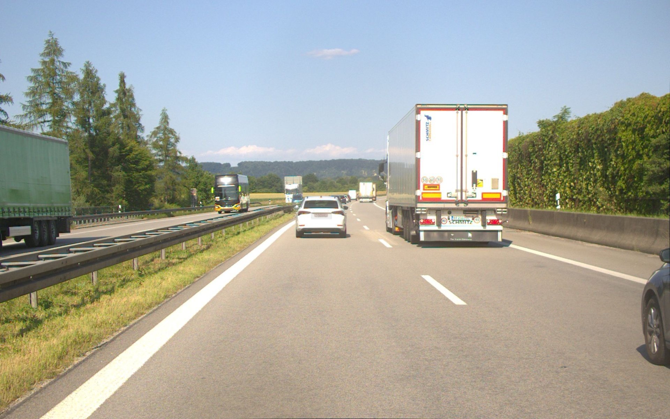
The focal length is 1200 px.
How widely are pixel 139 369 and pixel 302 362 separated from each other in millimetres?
1499

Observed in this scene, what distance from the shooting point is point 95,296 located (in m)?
16.2

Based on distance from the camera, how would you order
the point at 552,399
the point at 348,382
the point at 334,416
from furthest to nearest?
the point at 348,382, the point at 552,399, the point at 334,416

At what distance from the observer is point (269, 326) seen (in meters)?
13.6

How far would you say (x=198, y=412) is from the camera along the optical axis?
8316 mm

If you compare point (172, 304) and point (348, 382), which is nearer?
point (348, 382)

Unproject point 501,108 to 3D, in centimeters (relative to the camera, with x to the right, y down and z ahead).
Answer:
(467, -265, 3295)

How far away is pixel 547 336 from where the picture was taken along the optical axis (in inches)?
503

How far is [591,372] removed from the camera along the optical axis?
10176 mm

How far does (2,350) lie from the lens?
1080cm

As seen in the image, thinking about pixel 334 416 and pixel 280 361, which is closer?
pixel 334 416

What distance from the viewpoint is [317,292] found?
60.2 feet

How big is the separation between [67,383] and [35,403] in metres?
0.84

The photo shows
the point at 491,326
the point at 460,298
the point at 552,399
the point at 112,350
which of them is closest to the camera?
the point at 552,399

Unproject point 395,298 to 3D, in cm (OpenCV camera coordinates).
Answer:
(91, 134, 1725)

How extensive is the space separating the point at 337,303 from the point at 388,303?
2.33 ft

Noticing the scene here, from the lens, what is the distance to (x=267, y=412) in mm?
8354

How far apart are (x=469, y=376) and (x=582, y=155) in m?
39.1

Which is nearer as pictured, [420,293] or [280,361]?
[280,361]

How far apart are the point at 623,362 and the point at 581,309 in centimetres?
491

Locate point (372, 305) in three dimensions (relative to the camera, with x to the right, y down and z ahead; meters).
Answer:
(0.55, 1.36, 16.36)

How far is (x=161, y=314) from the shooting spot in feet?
48.8

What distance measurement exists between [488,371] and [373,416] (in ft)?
7.51
